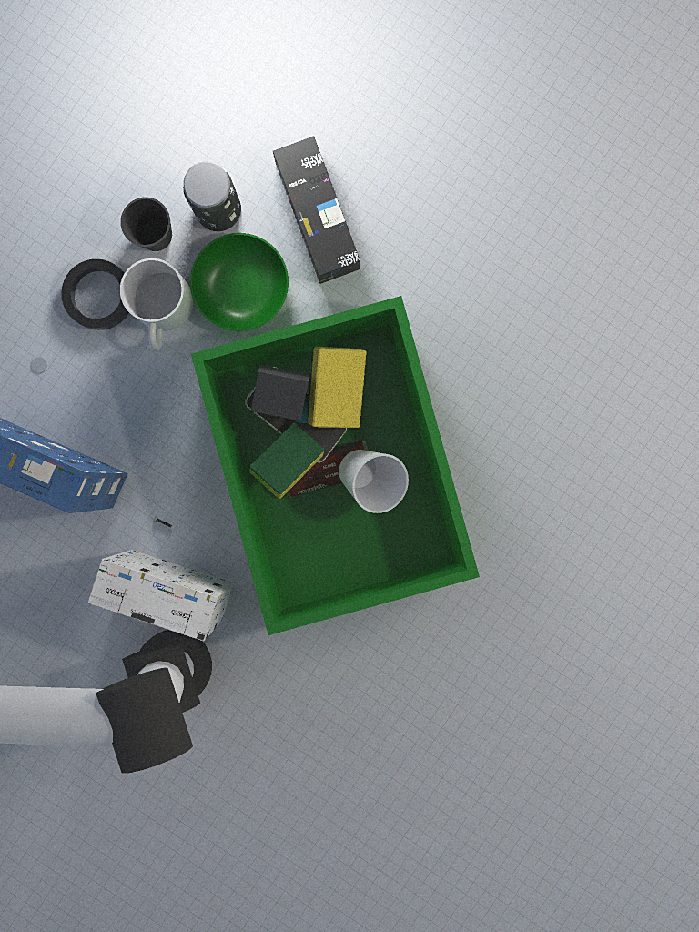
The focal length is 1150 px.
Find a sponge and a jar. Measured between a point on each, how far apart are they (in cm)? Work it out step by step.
Sponge: at (336, 387), depth ≈ 160.4 cm
Jar: at (212, 196), depth ≈ 159.7 cm
Difference across the image ≈ 31.6 cm
Depth difference = 160.4 − 159.7 = 0.7 cm
Straight-line distance = √(difference across the image² + depth difference²) = √(31.6² + 0.7²) = 31.6 cm
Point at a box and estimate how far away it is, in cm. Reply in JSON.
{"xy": [161, 593], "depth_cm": 153.1}
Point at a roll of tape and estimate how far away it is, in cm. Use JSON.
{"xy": [70, 294], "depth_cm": 172.2}
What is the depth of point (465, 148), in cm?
174.8
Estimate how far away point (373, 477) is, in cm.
169.2
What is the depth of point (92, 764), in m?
1.74
